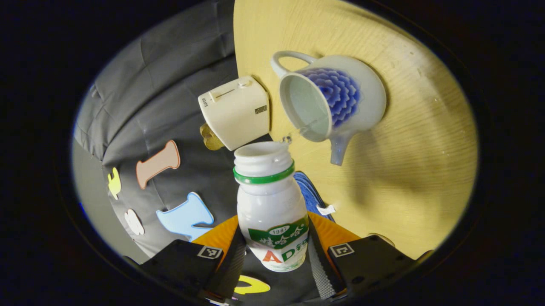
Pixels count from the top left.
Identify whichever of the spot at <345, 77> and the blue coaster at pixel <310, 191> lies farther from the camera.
the blue coaster at pixel <310, 191>
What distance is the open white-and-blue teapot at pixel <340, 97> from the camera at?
2.8 inches
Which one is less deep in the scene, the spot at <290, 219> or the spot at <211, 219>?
the spot at <290, 219>
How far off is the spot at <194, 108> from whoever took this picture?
17.0 inches
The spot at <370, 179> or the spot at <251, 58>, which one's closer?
the spot at <370, 179>
